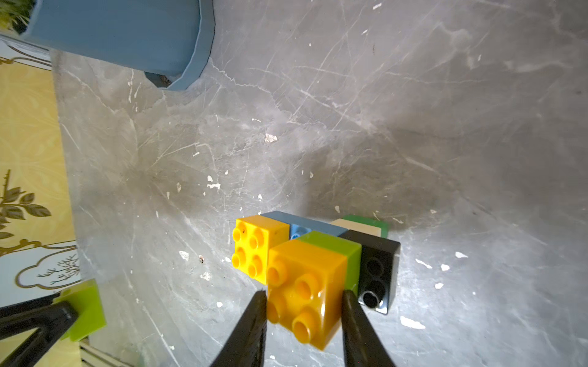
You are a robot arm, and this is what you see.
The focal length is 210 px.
- How far apart are the fingertips and the yellow end brick @ (305, 279)? Round it.
- 3 cm
